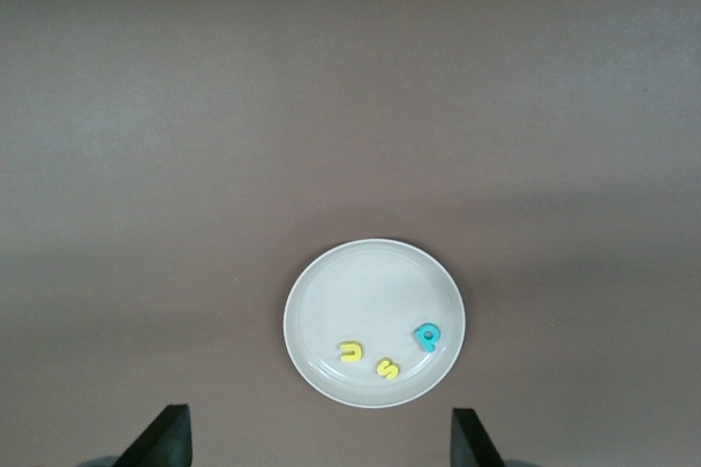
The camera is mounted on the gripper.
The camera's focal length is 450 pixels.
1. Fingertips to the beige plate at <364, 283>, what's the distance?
approx 33.3 cm
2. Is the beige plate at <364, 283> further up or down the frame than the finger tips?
up
